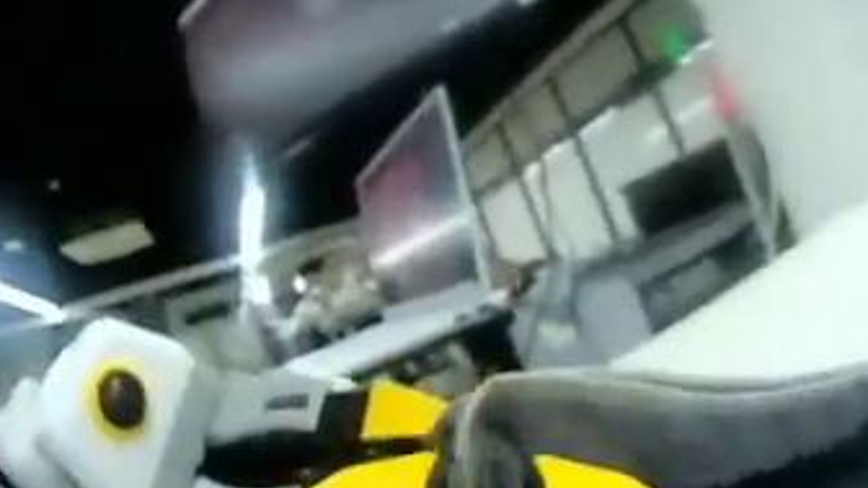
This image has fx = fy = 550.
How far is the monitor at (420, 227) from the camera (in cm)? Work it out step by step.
Actual size ≈ 22.6 cm
Opposite edges: (396, 129), (437, 292)
Size in pixels = √((437 − 396)² + (292 − 129)²) = 168 px
Depth = focal length × actual size ÷ size in pixels = 550 × 22.6 ÷ 168 = 74.0 cm
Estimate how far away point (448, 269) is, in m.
0.646
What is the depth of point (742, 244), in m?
2.515
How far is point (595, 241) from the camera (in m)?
4.762
